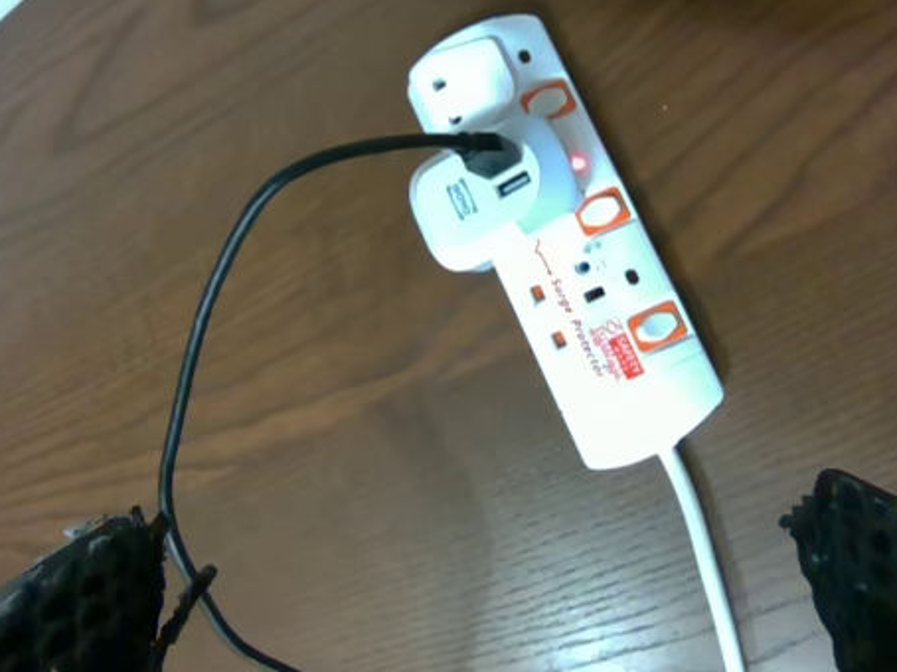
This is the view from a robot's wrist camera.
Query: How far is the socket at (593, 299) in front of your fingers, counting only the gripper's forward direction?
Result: 182 millimetres
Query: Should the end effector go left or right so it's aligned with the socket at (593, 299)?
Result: right
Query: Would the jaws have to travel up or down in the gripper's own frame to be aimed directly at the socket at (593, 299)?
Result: down
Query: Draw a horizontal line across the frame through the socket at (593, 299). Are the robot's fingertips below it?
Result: yes
